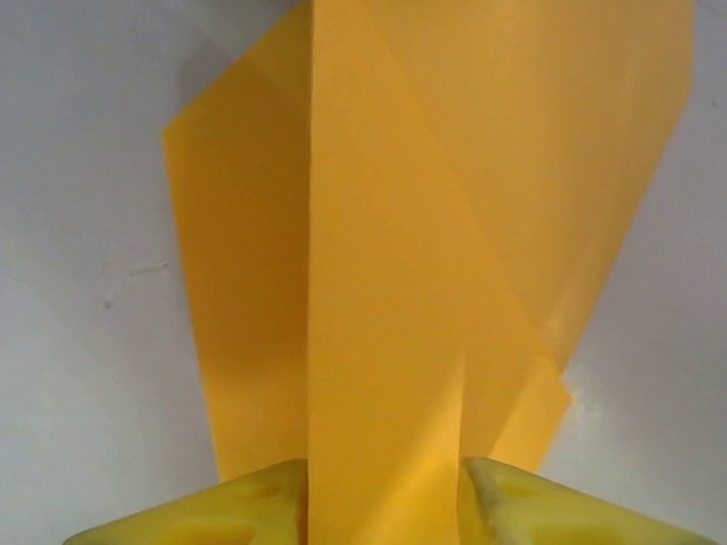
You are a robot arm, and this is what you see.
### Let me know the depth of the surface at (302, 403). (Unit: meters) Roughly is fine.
About 0.11 m

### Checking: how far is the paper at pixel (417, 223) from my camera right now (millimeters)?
About 116 mm

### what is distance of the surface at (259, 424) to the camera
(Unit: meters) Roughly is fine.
About 0.11 m

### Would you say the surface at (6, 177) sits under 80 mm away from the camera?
No

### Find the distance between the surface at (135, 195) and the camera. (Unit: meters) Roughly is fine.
About 0.12 m

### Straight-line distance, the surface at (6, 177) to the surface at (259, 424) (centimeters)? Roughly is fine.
About 7 cm

